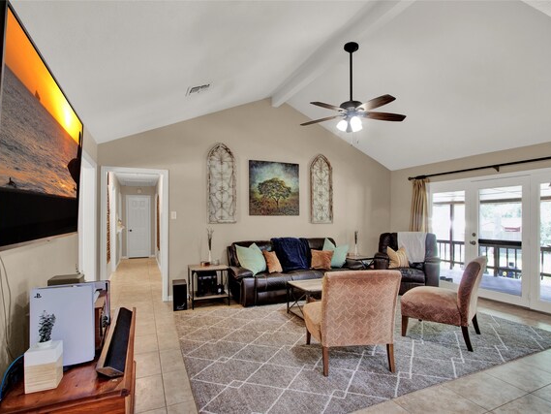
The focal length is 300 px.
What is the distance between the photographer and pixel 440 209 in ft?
18.4

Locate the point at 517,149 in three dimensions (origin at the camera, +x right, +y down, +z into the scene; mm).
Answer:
(3581, -845, 4323)

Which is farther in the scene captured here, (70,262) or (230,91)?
(230,91)

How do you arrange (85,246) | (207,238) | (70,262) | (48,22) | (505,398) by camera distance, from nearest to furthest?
1. (48,22)
2. (505,398)
3. (70,262)
4. (85,246)
5. (207,238)

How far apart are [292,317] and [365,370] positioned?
56.7 inches

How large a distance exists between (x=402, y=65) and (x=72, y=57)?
11.8 ft

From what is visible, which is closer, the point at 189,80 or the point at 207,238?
the point at 189,80

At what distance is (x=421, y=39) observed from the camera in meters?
3.32

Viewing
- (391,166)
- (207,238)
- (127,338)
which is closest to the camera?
(127,338)

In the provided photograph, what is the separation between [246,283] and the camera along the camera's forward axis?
4.28m

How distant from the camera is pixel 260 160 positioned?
5.35 meters

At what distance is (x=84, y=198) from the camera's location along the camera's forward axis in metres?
4.13

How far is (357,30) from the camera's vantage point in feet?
10.4

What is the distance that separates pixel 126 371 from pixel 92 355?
199mm

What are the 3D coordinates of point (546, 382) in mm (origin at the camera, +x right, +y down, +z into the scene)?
(2154, 1392, 2314)

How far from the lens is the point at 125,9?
1.69 metres

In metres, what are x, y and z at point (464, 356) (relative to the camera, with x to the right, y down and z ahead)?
(1.76, 1.39, 2.73)

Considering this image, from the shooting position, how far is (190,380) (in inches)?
94.7

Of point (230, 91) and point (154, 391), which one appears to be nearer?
point (154, 391)

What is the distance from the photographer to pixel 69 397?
1.20 m

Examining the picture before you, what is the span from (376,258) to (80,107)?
4.61 m

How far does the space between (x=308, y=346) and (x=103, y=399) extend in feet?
6.89

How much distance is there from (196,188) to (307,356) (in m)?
3.13
